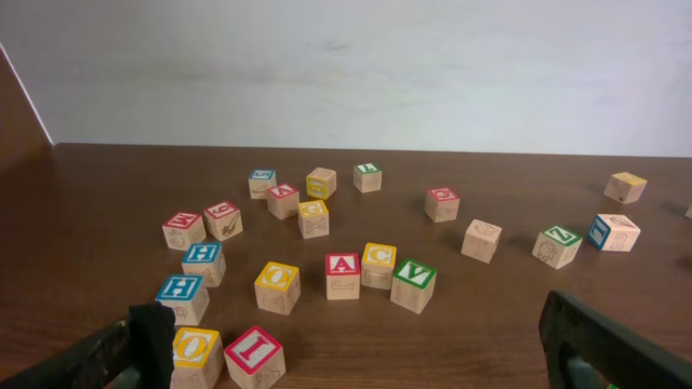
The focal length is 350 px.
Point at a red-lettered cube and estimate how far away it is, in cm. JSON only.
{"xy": [184, 227], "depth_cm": 36.6}
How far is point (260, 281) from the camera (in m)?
0.301
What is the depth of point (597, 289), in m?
0.338
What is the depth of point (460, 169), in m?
0.564
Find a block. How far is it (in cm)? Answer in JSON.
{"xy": [277, 282], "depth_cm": 29.9}
